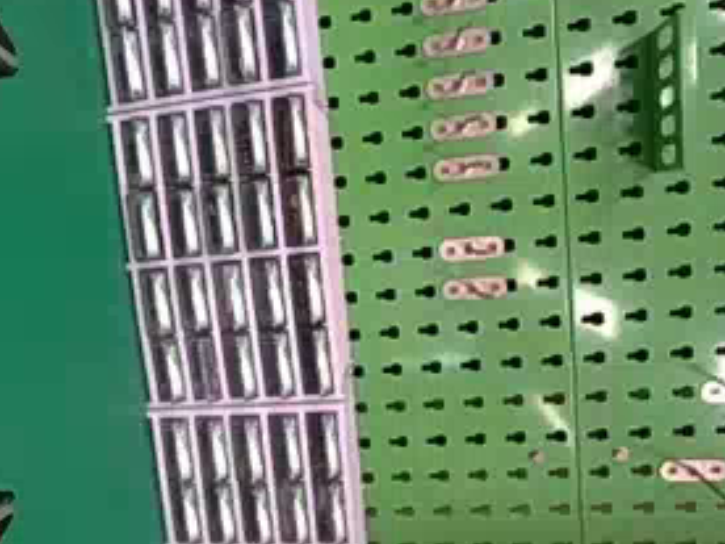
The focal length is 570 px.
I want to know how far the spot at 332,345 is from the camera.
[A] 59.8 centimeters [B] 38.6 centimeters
[A] 59.8 centimeters
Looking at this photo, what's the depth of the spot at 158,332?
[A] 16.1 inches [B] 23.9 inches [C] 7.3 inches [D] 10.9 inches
[B] 23.9 inches
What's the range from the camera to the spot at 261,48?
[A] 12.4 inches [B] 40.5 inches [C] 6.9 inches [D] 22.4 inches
[D] 22.4 inches
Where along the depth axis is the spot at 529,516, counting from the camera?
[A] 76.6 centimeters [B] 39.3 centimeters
[A] 76.6 centimeters
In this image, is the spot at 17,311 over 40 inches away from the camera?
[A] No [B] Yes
[A] No
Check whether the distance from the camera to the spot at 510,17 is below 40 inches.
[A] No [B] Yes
[B] Yes
